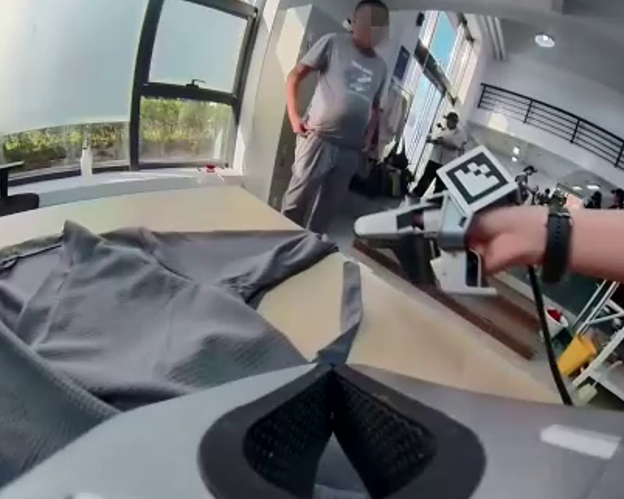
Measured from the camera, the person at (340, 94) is 1094 mm away.
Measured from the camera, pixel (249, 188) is 2048 mm away.
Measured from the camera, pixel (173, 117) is 1685 mm away.
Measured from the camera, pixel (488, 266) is 208 mm away.
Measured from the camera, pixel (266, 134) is 1744 mm away.
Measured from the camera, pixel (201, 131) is 1930 mm away.
